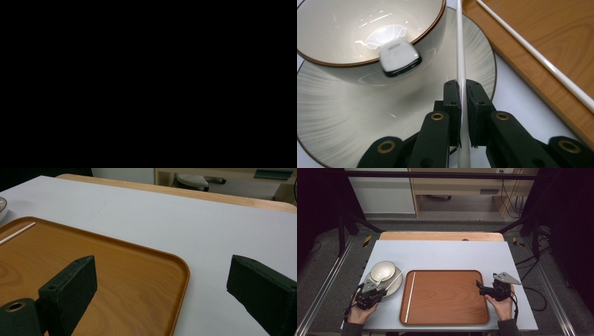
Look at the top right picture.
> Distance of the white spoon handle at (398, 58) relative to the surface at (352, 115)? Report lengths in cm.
11.0 centimeters.
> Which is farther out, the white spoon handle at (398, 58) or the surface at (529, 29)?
The surface at (529, 29).
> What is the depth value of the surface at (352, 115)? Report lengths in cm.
14.3 centimeters.
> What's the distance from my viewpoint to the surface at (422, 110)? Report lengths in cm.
14.2 centimeters.
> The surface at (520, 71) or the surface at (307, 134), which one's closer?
The surface at (307, 134).
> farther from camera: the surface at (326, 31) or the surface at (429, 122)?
The surface at (326, 31).
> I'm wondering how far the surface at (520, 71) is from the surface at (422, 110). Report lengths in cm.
10.1 centimeters.
